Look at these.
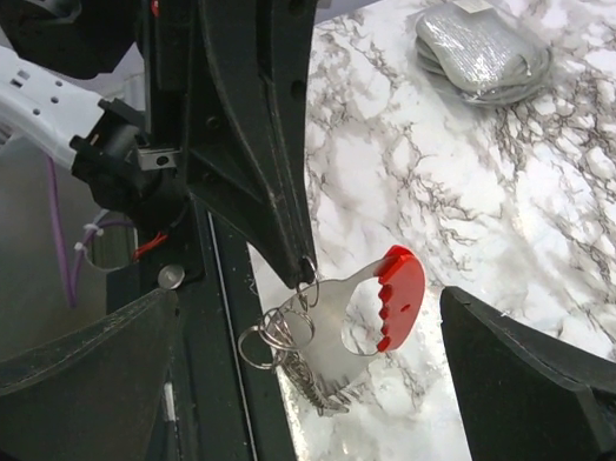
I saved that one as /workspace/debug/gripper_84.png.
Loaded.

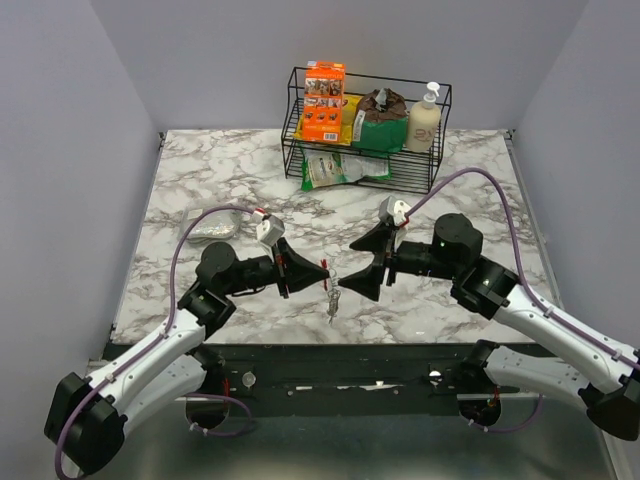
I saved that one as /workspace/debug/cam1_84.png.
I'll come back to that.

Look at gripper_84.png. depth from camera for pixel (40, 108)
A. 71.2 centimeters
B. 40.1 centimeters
B. 40.1 centimeters
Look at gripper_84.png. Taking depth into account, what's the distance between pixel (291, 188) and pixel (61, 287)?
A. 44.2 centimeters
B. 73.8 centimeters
A. 44.2 centimeters
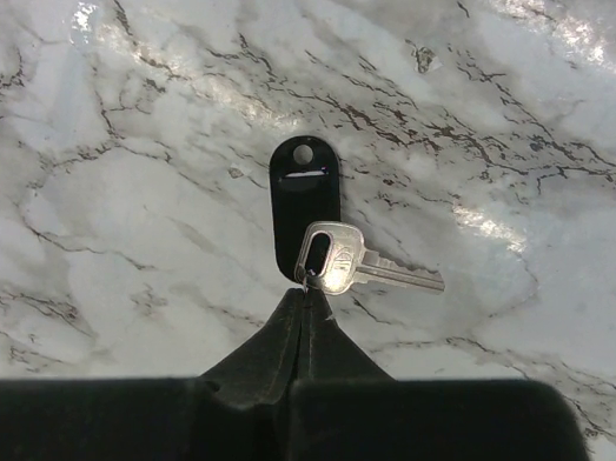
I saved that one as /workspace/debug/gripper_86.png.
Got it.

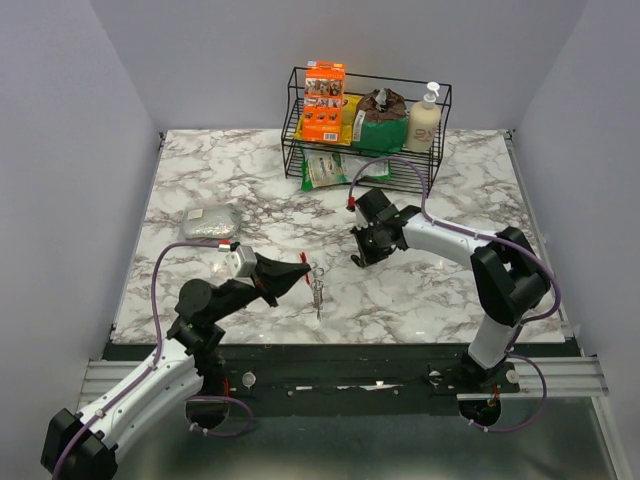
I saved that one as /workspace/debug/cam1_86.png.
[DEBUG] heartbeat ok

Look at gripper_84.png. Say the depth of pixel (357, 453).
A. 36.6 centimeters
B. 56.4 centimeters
A. 36.6 centimeters
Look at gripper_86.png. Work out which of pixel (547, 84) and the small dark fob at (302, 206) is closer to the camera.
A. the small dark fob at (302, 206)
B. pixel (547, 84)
B. pixel (547, 84)
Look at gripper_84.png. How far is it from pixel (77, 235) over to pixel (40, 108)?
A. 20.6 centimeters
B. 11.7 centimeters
A. 20.6 centimeters
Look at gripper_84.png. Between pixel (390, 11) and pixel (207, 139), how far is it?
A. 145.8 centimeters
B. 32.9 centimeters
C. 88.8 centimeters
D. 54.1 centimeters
D. 54.1 centimeters
